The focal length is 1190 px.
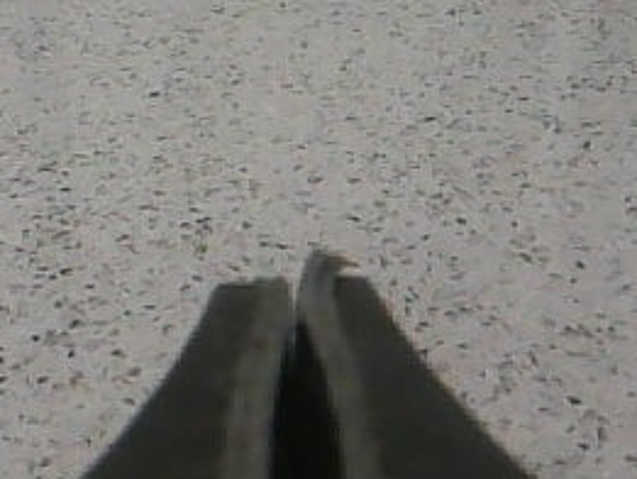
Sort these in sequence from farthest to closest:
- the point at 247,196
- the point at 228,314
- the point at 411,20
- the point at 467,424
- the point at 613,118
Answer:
the point at 411,20
the point at 613,118
the point at 247,196
the point at 228,314
the point at 467,424

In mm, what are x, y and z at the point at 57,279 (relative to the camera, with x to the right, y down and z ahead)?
(-51, 8, 234)

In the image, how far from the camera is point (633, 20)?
1.054 feet

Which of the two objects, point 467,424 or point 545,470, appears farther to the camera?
point 545,470

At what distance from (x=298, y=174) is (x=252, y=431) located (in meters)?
0.17

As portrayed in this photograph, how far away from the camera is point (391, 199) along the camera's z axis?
0.26 m

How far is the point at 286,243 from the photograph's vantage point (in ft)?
0.80

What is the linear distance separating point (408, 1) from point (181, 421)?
257 mm

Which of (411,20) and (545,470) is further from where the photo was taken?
(411,20)

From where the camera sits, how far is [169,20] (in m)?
0.33

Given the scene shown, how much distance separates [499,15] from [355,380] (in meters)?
0.24

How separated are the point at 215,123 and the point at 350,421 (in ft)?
0.64

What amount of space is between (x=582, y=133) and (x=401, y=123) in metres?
0.04

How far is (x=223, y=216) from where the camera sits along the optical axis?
25.0 cm

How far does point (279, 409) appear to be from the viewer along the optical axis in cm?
10.4

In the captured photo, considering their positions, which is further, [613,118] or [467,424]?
[613,118]

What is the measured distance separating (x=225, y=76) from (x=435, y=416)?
0.711 feet

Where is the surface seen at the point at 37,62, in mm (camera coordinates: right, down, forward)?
(-73, -46, 307)

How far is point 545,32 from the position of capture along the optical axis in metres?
0.32

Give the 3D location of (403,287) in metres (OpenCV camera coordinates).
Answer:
(0.016, 0.009, 0.231)

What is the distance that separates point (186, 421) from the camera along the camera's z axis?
0.09m

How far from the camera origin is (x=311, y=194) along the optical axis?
10.08 inches

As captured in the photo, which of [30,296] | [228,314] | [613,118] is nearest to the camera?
[228,314]
